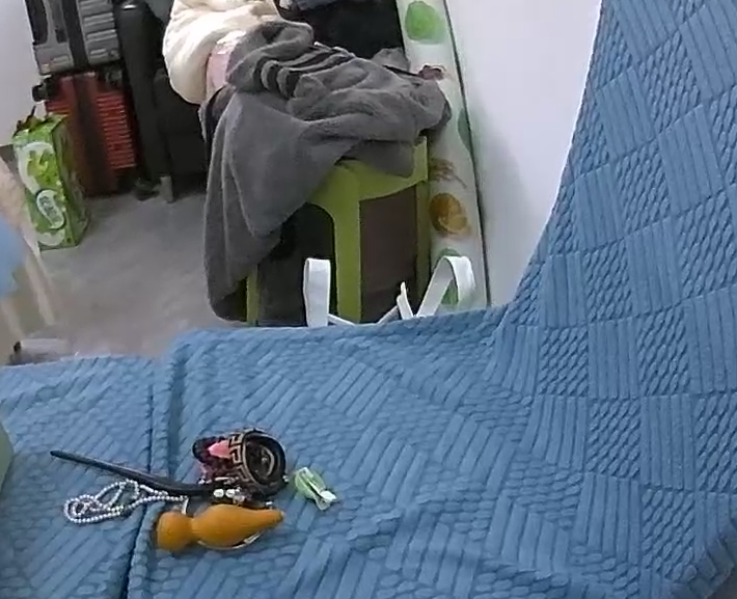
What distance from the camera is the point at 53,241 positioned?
1.605m

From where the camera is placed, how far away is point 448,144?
108.2cm

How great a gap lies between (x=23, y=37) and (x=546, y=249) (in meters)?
2.218

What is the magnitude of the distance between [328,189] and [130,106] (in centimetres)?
109.3

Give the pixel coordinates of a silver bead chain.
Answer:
[105, 507]

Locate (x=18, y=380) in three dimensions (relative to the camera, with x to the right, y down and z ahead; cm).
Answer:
(-33.6, 7.0, 54.6)

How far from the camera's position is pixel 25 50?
203.8cm

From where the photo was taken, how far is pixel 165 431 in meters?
0.477

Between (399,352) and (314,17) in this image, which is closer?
(399,352)

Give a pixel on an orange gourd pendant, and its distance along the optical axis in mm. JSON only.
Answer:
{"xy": [214, 525], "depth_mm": 394}

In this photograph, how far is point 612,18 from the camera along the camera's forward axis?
46.2 cm

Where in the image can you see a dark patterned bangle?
(240, 461)

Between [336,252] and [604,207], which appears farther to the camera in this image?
[336,252]

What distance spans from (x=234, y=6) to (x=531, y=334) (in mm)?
1024

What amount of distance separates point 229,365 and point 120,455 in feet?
0.452

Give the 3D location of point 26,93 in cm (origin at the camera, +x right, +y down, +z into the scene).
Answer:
(-124.6, -85.9, 212.8)

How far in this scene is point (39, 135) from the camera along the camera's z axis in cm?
144.6

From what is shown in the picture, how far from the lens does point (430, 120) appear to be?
923mm

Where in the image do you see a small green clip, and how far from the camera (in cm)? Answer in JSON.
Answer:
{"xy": [312, 487], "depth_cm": 44.7}

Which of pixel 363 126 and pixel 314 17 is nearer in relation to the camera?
pixel 363 126

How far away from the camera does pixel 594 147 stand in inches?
20.02

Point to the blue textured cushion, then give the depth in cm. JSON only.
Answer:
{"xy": [588, 414], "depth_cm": 49.8}
